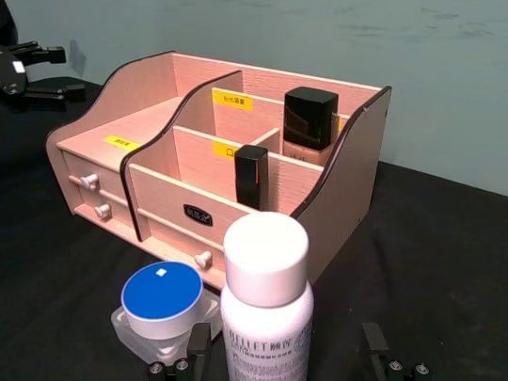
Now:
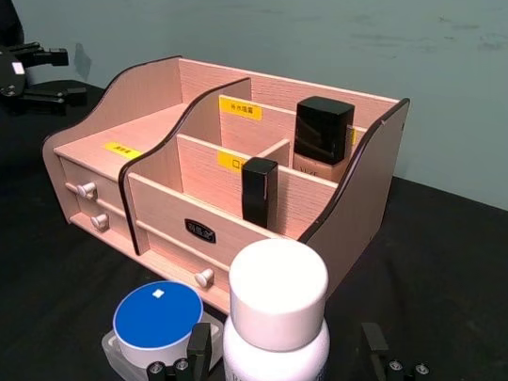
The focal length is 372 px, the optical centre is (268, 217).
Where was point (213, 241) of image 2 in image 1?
[210, 224]
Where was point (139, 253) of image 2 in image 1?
[141, 239]
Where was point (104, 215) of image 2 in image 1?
[107, 205]
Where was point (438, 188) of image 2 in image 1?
[425, 172]
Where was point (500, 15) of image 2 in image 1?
[478, 4]
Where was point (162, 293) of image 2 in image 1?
[164, 271]
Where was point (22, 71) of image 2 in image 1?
[22, 70]
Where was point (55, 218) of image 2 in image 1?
[59, 210]
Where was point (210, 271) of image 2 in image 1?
[208, 253]
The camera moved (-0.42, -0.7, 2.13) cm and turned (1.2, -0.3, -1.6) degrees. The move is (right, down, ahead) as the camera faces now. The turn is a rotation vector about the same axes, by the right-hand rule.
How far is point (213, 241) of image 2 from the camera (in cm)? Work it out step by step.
Same point in image 1: (210, 224)
Lens distortion: small
Corrected for the turn = (210, 224) rotated by (-1.2, 0.3, 1.6) degrees = (212, 230)
Parallax in y = 230 − 241 = -11 px
Pixels from centre = 230 − 217 = 13 px
Depth = (focal length × move down − pixels from centre × move ahead) / parallax = (372 × (-0.7) − 13 × 2.13) / (-11) = (-260.4 − 27.69) / (-11) = -288.09 / (-11) = 26.2 cm
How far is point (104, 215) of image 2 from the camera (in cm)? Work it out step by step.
Same point in image 1: (107, 205)
Lens distortion: small
Corrected for the turn = (107, 205) rotated by (-1.2, 0.3, 1.6) degrees = (110, 208)
Parallax in y = 208 − 215 = -7 px, too small to triangulate
Depth by eye ≈ 35.7 cm
